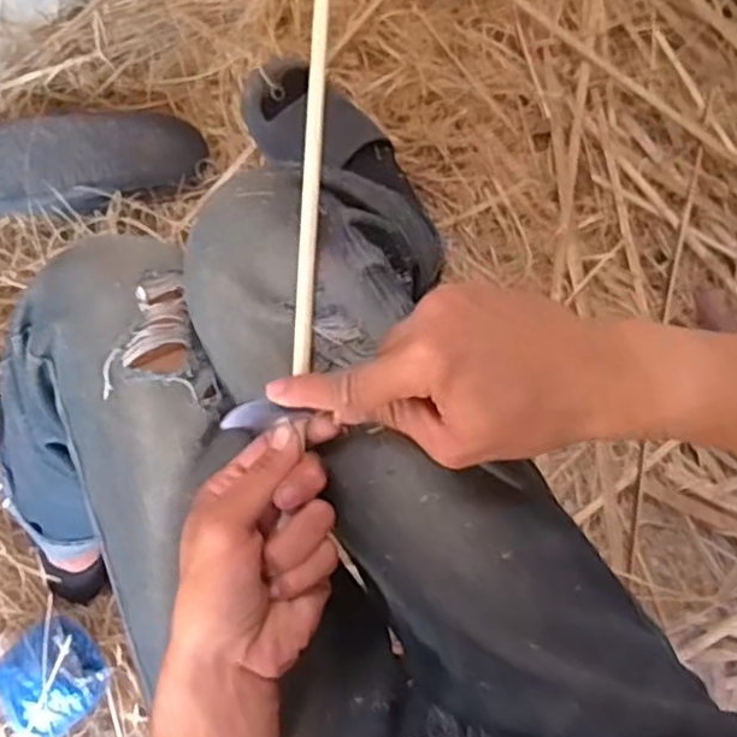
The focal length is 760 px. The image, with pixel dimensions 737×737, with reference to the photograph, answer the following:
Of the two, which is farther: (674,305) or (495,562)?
(674,305)

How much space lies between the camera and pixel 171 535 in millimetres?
414

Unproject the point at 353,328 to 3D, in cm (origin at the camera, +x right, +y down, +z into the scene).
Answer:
(-0.8, -2.1, 40.0)

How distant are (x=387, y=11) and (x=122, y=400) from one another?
72.4 cm

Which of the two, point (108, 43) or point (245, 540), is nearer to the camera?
point (245, 540)

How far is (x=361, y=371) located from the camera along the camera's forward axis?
13.93 inches

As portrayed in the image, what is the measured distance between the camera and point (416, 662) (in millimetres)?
511

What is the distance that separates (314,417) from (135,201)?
63.2 cm

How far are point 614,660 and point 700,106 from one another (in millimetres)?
755

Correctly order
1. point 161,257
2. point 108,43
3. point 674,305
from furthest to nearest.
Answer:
1. point 108,43
2. point 674,305
3. point 161,257

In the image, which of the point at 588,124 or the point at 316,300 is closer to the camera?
the point at 316,300

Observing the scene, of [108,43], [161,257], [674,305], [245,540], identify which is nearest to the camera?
[245,540]

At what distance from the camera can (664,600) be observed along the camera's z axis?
84.2cm

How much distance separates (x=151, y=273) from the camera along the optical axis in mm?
447

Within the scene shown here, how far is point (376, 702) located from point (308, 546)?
0.521ft

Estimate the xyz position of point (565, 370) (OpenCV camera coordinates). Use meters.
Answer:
(0.088, 0.001, 0.340)

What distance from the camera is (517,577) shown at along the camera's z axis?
424mm

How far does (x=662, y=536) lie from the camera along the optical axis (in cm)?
86.7

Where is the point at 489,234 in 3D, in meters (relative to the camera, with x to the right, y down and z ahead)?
(0.149, -0.166, 0.935)

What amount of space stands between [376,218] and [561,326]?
5.55 inches

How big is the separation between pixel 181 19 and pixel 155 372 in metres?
0.76

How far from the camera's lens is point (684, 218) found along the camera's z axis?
902mm

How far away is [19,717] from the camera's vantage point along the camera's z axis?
0.74 metres
